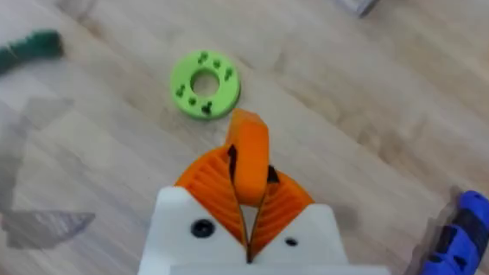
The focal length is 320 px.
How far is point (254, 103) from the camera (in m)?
0.419
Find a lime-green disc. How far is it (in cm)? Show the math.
Position in the image: (211, 106)
Edge pixels: (171, 84), (239, 84)
Size in the image = 239 − 171 = 68 px
Actual size ≈ 8.6 cm
Distance from the camera = focal length × actual size / size in the image = 320 × 8.6 / 68 = 40.5 cm
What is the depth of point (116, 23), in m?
0.424
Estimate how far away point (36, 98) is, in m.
0.406
